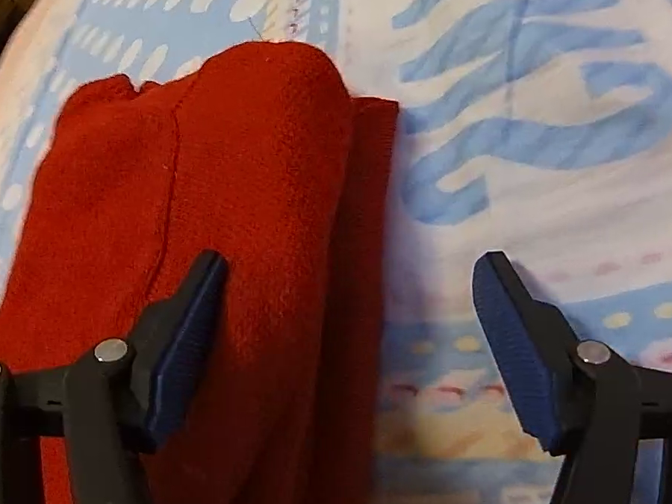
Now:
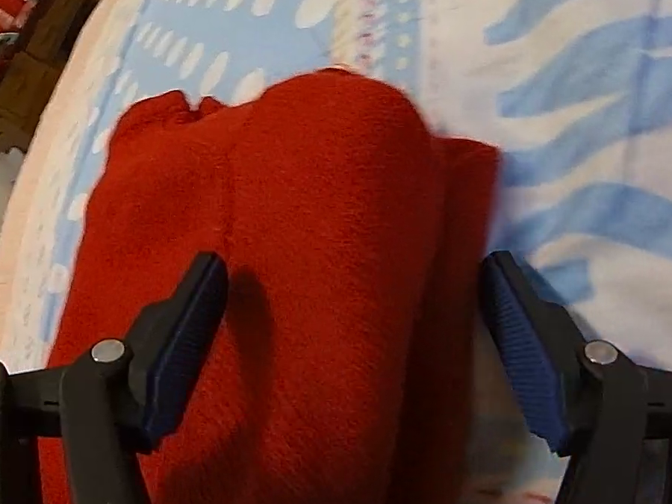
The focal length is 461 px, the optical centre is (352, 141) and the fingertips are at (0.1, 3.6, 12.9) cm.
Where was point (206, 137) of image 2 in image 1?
[150, 107]
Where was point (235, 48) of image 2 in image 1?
[173, 42]
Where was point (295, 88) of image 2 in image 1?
[235, 56]
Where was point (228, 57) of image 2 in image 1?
[166, 49]
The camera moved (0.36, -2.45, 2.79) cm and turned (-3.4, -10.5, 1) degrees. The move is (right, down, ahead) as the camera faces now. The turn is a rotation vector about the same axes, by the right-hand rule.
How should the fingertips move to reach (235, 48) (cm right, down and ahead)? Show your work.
In image 1: (173, 42)
Lens distortion: too large to triangulate
Estimated depth ≈ 25.7 cm
Right of the camera ≈ -6.8 cm
Down from the camera ≈ -5.4 cm
From the fingertips = (right, down, depth) - fingertips = (-6.8, -5.4, 25.7) - (0.1, 3.6, 12.9) = (-6.9, -9.0, 12.8) cm
Would closing now pinch that exact spot? no
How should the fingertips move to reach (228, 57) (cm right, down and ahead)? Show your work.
In image 1: (166, 49)
Lens distortion: too large to triangulate
Estimated depth ≈ 25.8 cm
Right of the camera ≈ -7.3 cm
Down from the camera ≈ -4.9 cm
From the fingertips = (right, down, depth) - fingertips = (-7.3, -4.9, 25.8) - (0.1, 3.6, 12.9) = (-7.4, -8.5, 12.9) cm
Would closing now pinch that exact spot? no
